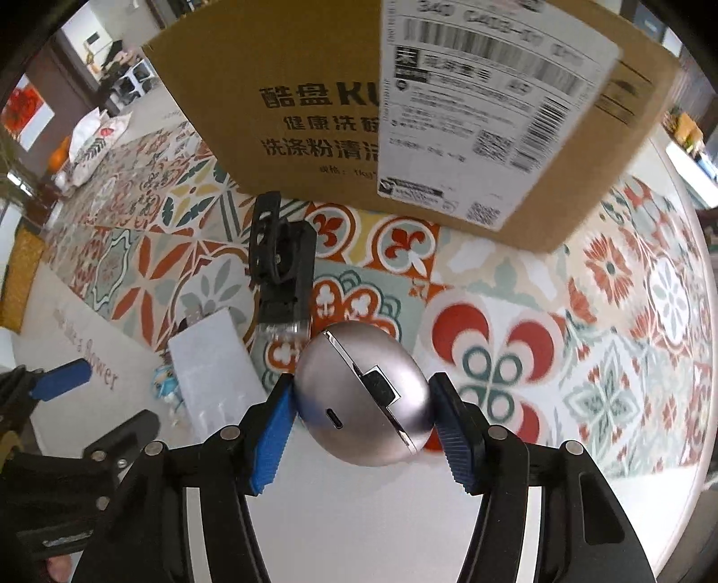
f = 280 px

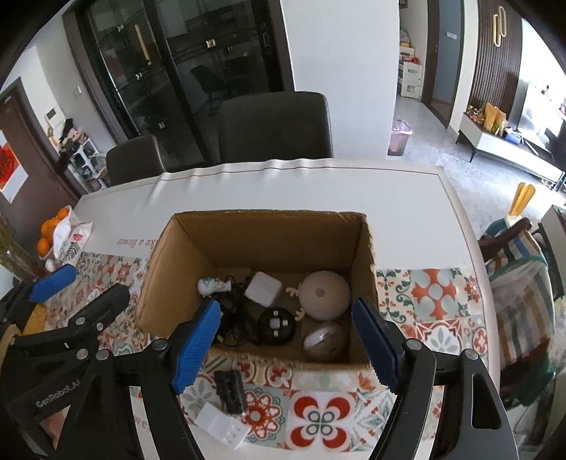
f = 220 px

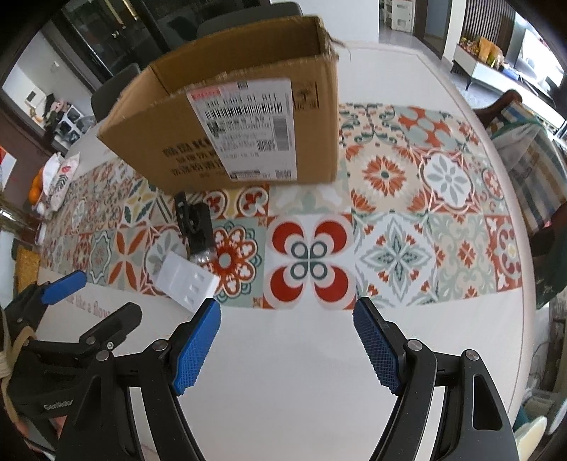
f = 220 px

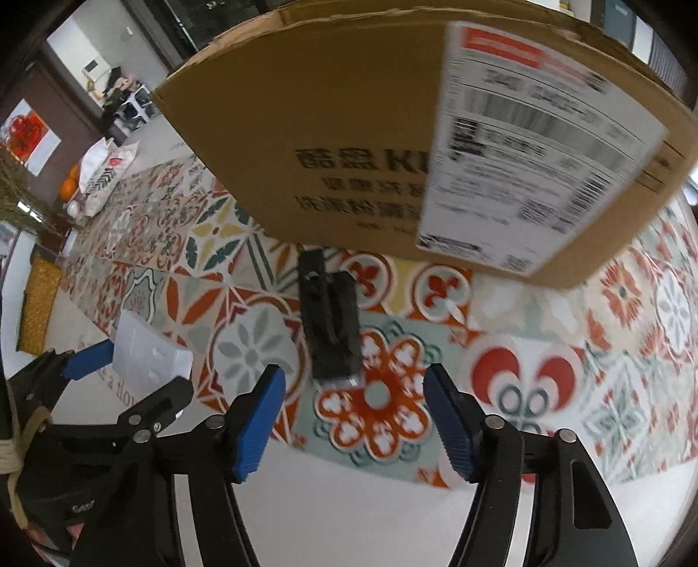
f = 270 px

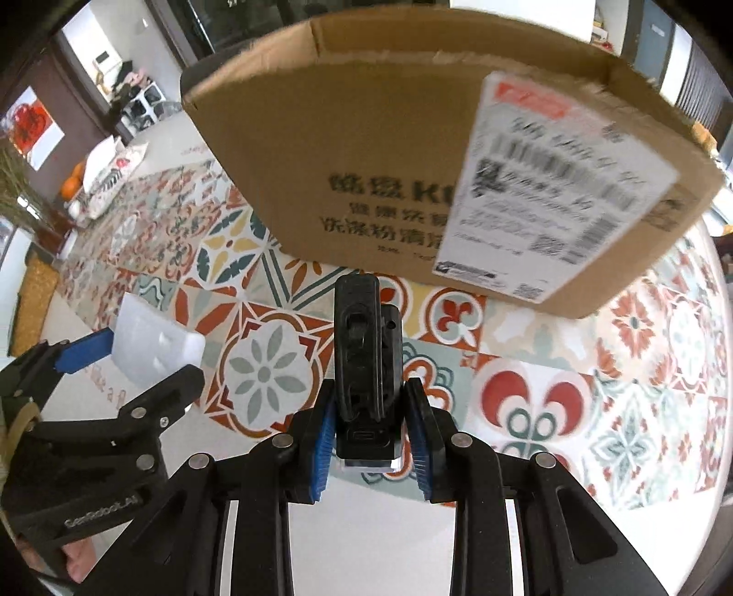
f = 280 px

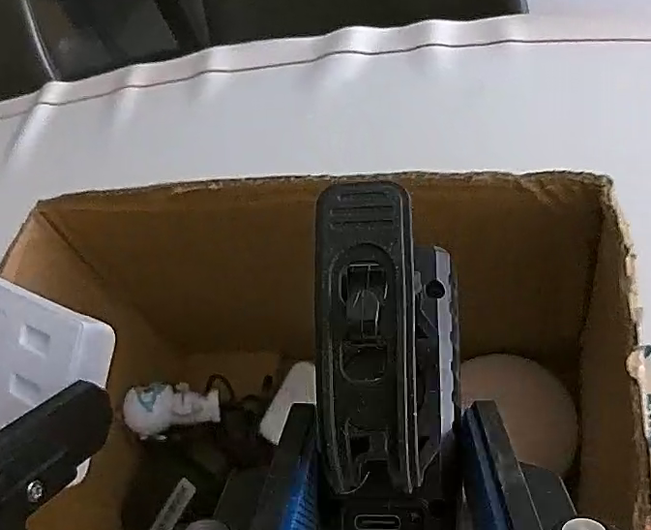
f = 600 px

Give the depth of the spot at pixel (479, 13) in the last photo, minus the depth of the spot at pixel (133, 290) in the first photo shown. 393 mm
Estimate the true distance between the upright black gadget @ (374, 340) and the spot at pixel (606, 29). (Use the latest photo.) 436 mm
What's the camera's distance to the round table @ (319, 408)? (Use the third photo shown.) 170 mm
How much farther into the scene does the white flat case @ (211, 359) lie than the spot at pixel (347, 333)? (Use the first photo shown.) 34 mm
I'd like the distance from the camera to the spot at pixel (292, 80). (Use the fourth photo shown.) 64 mm
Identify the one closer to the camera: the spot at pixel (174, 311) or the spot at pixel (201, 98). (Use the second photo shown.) the spot at pixel (174, 311)
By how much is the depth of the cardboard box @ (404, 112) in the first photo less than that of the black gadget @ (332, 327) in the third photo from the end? 47 mm
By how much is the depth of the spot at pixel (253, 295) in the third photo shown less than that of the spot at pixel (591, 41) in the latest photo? 195 mm
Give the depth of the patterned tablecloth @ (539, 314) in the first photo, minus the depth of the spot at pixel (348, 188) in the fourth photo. 23 mm
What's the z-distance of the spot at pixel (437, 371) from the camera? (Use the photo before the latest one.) 169 mm
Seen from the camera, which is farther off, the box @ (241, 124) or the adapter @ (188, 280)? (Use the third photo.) the adapter
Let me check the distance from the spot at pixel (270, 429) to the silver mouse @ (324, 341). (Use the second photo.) 154 mm
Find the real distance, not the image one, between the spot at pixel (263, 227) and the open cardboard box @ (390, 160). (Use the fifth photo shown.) 177 mm
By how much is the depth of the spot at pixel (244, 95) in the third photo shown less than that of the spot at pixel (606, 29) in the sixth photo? 290 mm
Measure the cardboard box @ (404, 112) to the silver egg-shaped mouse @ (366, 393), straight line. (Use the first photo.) 108 mm
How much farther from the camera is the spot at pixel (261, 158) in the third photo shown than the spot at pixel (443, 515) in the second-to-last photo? 58 mm
